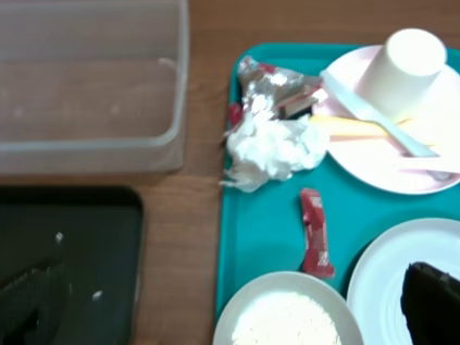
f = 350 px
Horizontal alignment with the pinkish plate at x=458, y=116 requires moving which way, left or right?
right
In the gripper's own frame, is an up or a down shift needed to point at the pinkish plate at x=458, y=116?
down
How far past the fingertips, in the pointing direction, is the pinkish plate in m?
0.303 metres
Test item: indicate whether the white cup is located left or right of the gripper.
right
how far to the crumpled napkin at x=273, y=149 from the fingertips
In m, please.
0.240 metres
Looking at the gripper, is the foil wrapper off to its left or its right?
right
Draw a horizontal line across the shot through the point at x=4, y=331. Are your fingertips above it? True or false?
true
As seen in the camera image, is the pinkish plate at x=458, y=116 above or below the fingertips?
above
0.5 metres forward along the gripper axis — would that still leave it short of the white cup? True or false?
false
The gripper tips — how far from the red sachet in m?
0.262 metres
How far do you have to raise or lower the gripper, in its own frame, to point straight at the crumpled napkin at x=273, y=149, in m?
down by 0.073 metres
